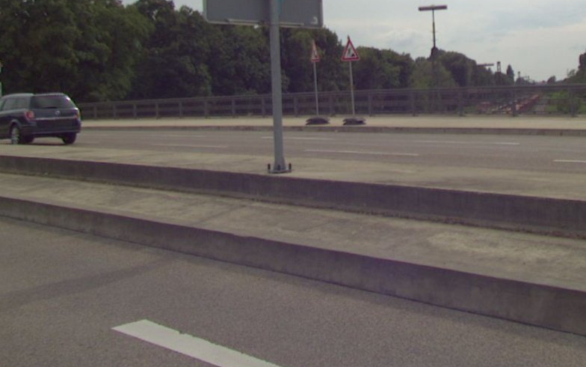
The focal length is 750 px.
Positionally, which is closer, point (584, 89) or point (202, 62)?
point (584, 89)

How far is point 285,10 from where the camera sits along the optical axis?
29.9 feet

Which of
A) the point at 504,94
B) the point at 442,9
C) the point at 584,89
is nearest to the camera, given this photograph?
the point at 584,89

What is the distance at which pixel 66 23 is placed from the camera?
57043mm

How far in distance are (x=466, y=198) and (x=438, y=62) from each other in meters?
35.0

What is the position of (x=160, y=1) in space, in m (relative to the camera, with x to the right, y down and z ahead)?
(-13.23, -17.72, 75.24)

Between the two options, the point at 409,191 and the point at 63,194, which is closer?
the point at 409,191

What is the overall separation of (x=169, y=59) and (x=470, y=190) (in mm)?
66539

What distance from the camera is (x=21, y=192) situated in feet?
36.9

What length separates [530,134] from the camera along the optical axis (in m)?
19.9

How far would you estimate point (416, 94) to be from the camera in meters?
28.1

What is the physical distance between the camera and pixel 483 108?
2605 centimetres

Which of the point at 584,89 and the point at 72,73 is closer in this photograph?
the point at 584,89

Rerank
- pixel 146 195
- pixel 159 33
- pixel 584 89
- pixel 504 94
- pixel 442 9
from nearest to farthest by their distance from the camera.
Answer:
1. pixel 146 195
2. pixel 584 89
3. pixel 504 94
4. pixel 442 9
5. pixel 159 33

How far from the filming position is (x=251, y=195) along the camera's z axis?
903cm

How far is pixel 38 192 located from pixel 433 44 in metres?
32.4

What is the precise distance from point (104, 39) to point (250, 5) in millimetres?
57585

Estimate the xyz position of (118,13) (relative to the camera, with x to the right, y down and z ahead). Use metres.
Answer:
(-14.99, -14.35, 65.17)

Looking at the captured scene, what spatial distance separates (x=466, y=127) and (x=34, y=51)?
43.8 meters

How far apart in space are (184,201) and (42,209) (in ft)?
6.39

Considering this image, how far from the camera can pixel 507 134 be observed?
20.4 meters

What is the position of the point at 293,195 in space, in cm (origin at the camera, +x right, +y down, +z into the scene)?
(2, 11, 844)

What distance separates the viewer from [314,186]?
8.16 metres
